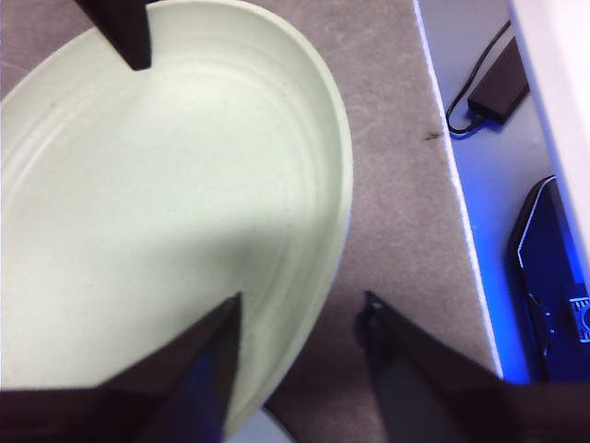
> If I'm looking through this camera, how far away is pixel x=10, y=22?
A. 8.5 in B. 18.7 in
B
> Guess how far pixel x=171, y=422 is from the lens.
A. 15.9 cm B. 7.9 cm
B
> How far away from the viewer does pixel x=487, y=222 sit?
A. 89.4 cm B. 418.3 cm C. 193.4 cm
A
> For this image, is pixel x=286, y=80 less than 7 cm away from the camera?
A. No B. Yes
A
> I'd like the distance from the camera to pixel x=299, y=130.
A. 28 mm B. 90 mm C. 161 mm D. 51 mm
C
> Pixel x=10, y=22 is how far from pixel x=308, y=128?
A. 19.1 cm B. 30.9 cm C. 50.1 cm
C
